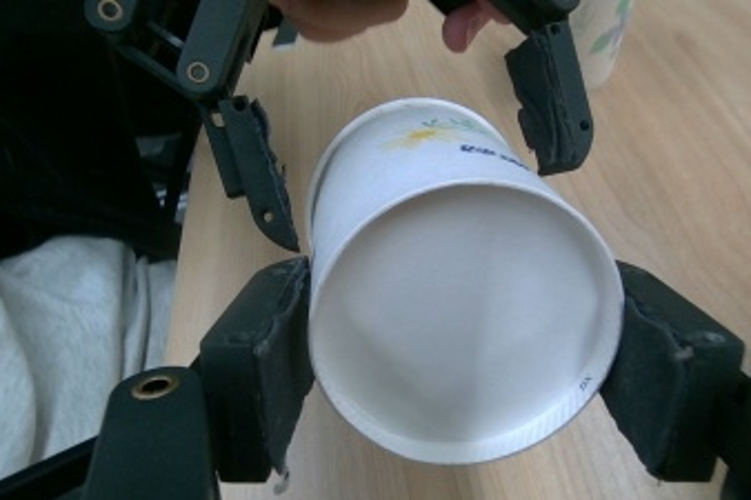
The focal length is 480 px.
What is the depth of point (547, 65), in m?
0.138
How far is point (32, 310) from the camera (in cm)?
24.0
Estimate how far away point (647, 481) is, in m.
0.180
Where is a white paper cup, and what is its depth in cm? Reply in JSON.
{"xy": [465, 283], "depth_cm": 7.8}
